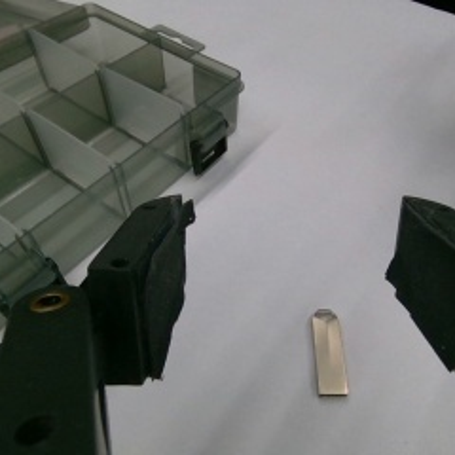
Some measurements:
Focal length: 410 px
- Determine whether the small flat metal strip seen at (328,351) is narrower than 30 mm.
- yes
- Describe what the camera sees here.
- A small, shiny metal object lies on a plain white surface between two black gripper fingers. To the upper left is a see-through, greyish plastic box divided into compartments, which look empty.
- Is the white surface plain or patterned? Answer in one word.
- Plain
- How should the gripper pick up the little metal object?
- Close the fingers gently on its two long sides, keeping low to the surface because it is thin.
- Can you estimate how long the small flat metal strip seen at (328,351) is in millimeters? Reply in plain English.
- My estimate is 37 mm.
